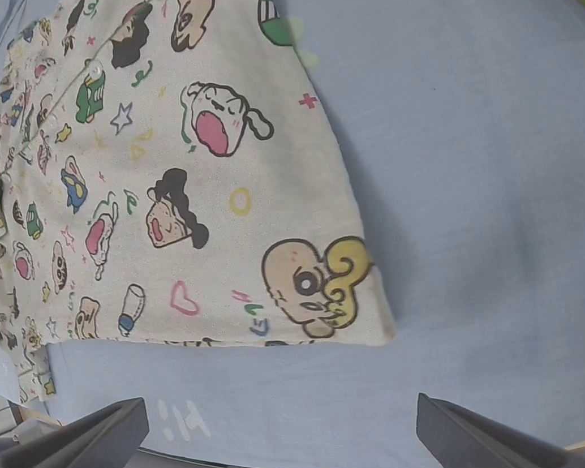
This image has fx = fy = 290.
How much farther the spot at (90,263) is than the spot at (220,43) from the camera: 78 millimetres.
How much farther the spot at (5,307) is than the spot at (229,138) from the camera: 190 millimetres.
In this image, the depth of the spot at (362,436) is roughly 116 millimetres.
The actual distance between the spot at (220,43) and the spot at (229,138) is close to 48 millimetres.
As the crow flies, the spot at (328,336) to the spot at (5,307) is 502 millimetres.
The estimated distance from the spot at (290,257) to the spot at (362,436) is 90 millimetres.
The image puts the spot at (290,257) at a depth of 121 millimetres.
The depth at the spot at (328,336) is 117 millimetres.
